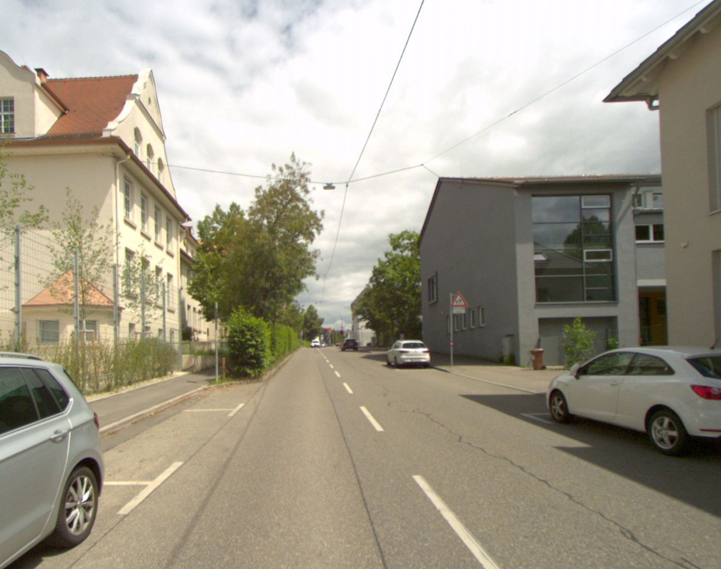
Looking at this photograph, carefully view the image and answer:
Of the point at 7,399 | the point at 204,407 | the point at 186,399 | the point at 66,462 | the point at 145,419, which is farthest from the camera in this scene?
the point at 186,399

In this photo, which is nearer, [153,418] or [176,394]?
[153,418]

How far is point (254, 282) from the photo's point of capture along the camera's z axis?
20.4 metres

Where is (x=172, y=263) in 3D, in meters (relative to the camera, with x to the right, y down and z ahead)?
(-13.44, -1.55, 31.36)

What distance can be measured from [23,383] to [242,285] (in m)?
18.2

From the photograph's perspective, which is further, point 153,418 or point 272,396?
point 272,396

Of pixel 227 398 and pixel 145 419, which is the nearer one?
pixel 145 419

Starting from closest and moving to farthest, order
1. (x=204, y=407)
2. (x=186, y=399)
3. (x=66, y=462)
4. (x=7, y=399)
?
(x=7, y=399) → (x=66, y=462) → (x=204, y=407) → (x=186, y=399)

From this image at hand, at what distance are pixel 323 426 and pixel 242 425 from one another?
1.77 meters

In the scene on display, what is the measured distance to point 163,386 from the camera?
15516 millimetres

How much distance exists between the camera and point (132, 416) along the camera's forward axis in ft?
31.5

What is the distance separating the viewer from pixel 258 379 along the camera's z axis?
1735 cm

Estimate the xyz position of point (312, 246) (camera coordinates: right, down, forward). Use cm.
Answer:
(-270, -201, 2453)

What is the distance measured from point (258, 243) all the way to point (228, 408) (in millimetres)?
9456

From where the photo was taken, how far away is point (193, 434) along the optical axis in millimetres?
8309

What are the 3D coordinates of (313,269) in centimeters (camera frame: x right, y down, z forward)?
(-276, -86, 2548)

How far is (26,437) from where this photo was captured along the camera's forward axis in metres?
2.88

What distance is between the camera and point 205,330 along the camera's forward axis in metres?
54.0

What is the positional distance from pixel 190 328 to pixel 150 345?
2823cm

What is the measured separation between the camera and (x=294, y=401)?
12542 millimetres

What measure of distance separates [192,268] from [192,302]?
19.9 ft

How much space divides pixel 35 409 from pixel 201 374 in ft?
61.6

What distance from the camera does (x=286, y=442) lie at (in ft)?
24.9
